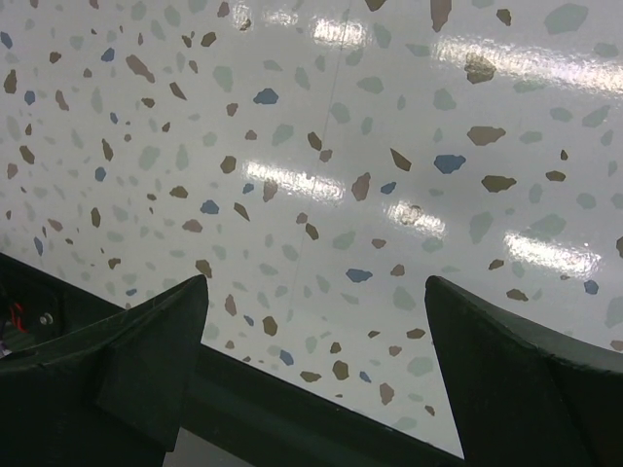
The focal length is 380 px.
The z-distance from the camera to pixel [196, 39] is 11.0 in.
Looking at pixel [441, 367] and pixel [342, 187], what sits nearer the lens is pixel [441, 367].
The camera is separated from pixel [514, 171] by 9.1 in.
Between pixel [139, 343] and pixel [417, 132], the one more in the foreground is pixel [139, 343].
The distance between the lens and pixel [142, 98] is 12.2 in.
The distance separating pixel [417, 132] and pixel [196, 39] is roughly 6.9 in.
